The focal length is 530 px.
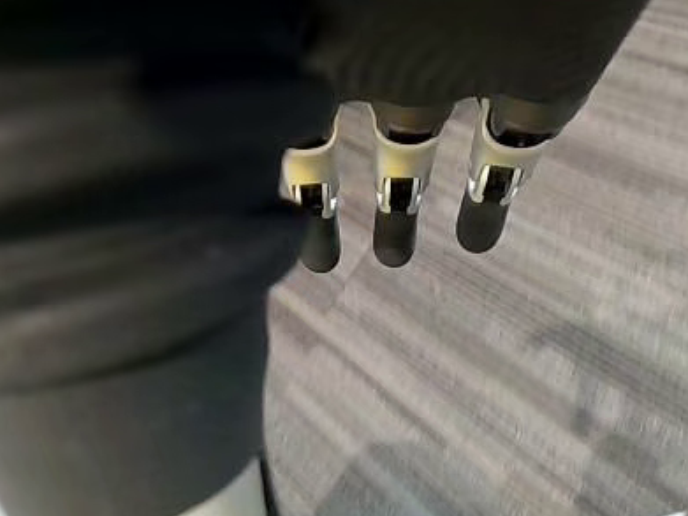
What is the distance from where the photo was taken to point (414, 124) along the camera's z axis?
115mm

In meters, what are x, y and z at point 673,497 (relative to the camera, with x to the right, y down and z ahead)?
(0.315, 0.230, 0.486)

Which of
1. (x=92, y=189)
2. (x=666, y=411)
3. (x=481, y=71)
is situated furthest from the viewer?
(x=666, y=411)

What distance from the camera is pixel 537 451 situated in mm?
559

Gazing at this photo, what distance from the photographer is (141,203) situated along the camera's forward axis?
0.05 meters

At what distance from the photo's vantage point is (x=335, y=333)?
29.46 inches

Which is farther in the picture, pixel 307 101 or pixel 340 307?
pixel 340 307

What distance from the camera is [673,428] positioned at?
50.4cm

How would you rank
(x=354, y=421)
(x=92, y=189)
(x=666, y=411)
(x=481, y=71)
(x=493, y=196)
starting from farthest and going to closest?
(x=354, y=421) → (x=666, y=411) → (x=493, y=196) → (x=481, y=71) → (x=92, y=189)

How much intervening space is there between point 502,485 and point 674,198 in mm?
363

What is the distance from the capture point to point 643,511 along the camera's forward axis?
494 millimetres

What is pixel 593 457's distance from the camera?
1.739 ft

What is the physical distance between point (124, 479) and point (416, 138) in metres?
0.10

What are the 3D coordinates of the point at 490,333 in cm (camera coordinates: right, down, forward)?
(17.4, 9.1, 62.6)

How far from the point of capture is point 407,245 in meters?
0.18

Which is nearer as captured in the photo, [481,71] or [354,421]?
[481,71]

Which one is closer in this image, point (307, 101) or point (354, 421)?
point (307, 101)

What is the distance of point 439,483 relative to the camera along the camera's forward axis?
60.5 cm

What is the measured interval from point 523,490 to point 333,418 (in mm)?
262

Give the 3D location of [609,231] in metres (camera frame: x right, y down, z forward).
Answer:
(0.297, -0.029, 0.593)

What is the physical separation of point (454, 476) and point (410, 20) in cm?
61.6

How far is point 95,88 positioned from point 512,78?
0.06 m

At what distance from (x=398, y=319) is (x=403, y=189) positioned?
557 mm
